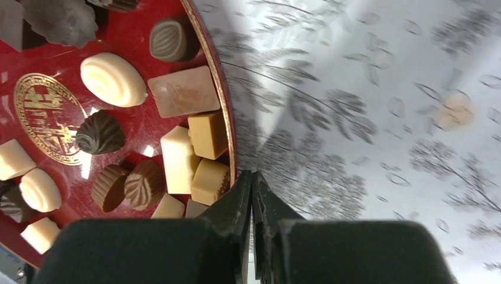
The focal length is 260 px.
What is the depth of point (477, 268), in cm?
13.9
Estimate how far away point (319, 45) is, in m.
0.12
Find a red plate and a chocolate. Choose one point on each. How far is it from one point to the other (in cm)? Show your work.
Red plate: at (42, 113), depth ≈ 18.6 cm
Chocolate: at (100, 138), depth ≈ 16.1 cm
Gap across the image ≈ 6.0 cm
Depth gap = 18.6 - 16.1 = 2.5 cm
Distance = sqrt(gap across the image^2 + depth gap^2) = sqrt(6.0^2 + 2.5^2) = 6.5 cm
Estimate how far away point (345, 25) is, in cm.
11.1
